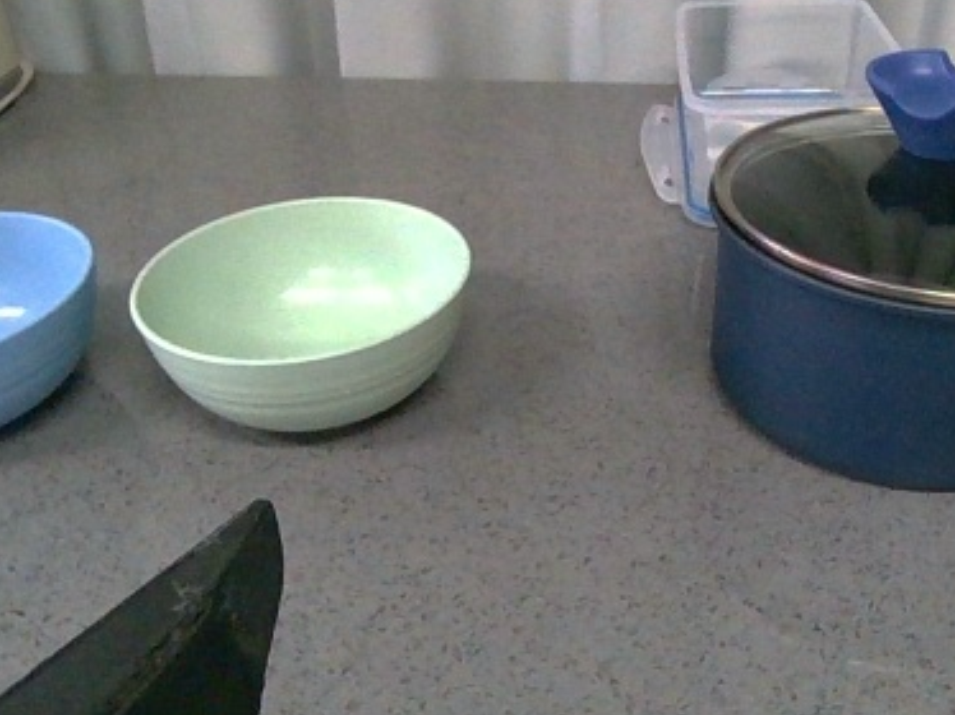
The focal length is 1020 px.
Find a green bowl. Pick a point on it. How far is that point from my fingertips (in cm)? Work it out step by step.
Where the fingertips would meet: at (675, 529), depth: about 10.0 cm
Green bowl: at (297, 315), depth: about 46.6 cm
Ahead = object depth - fingertip depth = 46.6 - 10.0 = 36.6 cm
Right of the fingertips: about -14.5 cm
Down from the fingertips: about -1.6 cm
Straight-line distance = sqrt(ahead^2 + right^2 + down^2) = sqrt(36.6^2 + (-14.5)^2 + (-1.6)^2) = 39.4 cm
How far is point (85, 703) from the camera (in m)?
0.071
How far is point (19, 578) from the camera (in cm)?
34.3
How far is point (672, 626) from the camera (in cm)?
32.3
